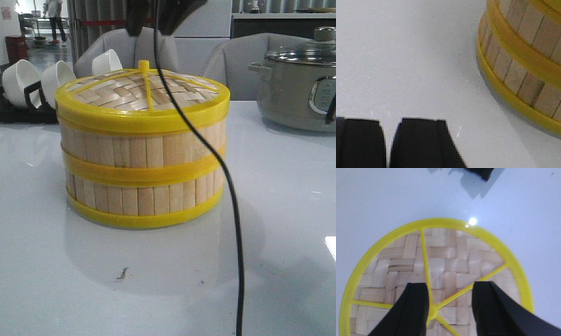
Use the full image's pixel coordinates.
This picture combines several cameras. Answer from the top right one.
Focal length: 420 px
(1) From this vantage point, how far off is the spot at pixel (391, 103)? In inches, please.
Solution: Approximately 15.5 inches.
(2) What is the distance between the camera and the spot at pixel (484, 160)? In inches, please.
Solution: Approximately 14.6 inches.
(3) What distance is there between the spot at pixel (484, 160) and the spot at pixel (391, 103)? In inches, please.
Solution: Approximately 3.9 inches.
(4) Depth to the spot at pixel (412, 49), please. In inches, please.
Solution: Approximately 17.5 inches.
